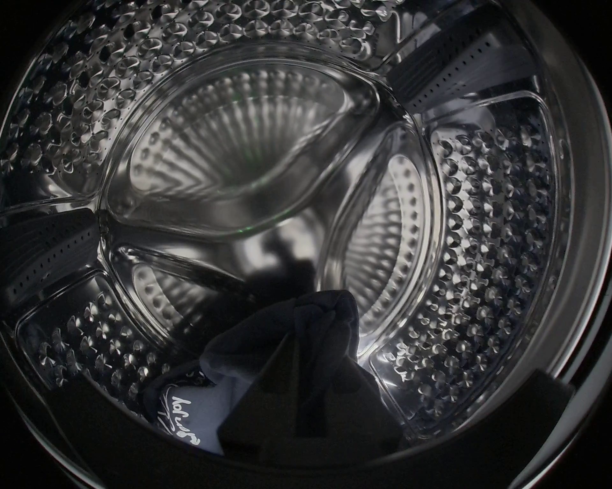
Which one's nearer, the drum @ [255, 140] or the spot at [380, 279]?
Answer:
drum @ [255, 140]
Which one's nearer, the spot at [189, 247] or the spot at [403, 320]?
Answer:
spot at [189, 247]
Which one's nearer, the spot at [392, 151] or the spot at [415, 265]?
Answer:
spot at [392, 151]
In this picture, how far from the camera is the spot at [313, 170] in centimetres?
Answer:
15.6
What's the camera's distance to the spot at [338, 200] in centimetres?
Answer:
17.0
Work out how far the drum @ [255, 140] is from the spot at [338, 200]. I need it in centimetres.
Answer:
10.6
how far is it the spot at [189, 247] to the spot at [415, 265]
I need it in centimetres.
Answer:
33.8
